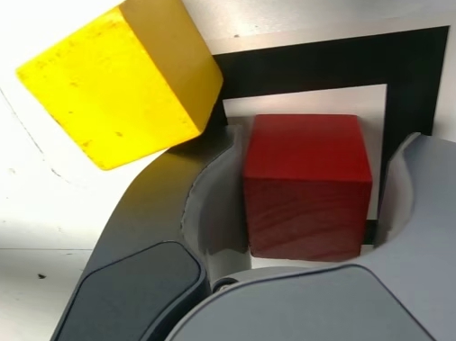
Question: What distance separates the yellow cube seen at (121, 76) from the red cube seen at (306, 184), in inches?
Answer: I get 2.5 in.

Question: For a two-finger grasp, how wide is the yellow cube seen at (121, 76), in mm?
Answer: 55 mm or so.

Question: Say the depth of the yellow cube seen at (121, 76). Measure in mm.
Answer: 96 mm from the camera.

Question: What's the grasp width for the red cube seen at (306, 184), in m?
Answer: Best guess: 0.039 m.

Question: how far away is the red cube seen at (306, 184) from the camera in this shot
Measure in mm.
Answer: 109 mm.

